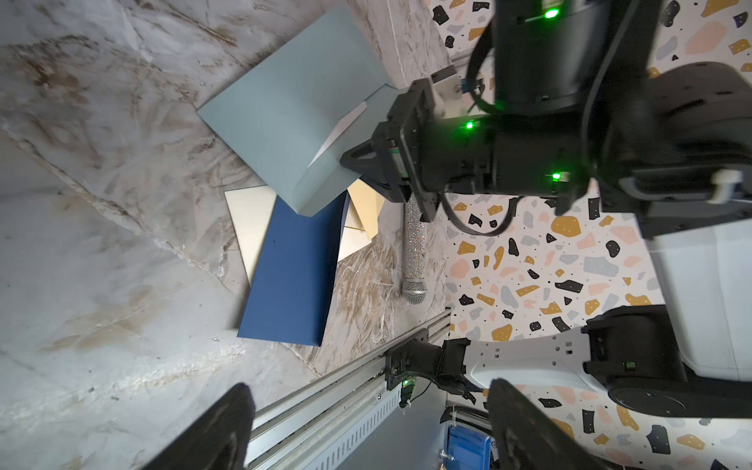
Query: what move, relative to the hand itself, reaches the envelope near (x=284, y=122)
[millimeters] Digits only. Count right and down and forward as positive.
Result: -84, -72, 214
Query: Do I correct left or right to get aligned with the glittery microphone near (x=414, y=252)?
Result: right
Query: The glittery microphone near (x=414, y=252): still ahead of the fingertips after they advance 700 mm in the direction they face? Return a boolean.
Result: False
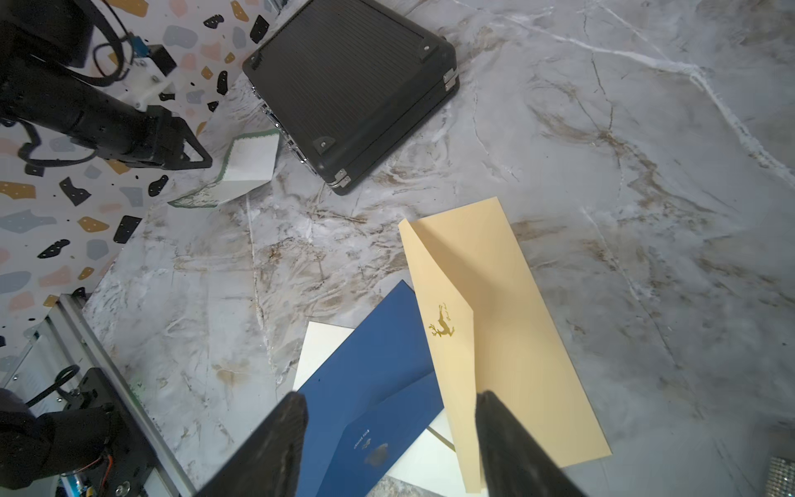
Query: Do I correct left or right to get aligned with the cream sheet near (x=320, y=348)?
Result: left
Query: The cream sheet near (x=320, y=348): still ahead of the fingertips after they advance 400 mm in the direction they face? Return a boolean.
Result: False
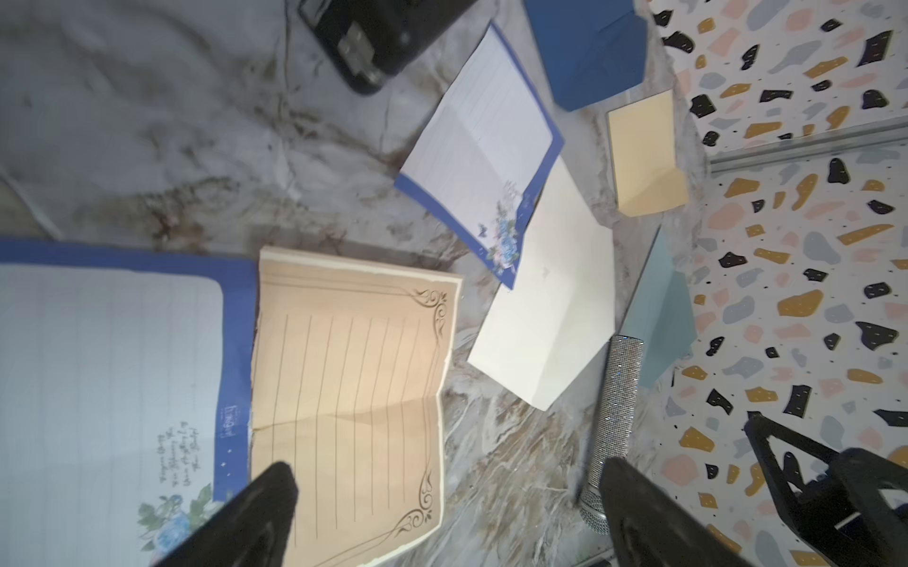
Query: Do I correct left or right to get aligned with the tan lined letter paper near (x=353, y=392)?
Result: left
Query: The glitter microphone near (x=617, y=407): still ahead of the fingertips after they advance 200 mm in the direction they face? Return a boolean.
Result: True
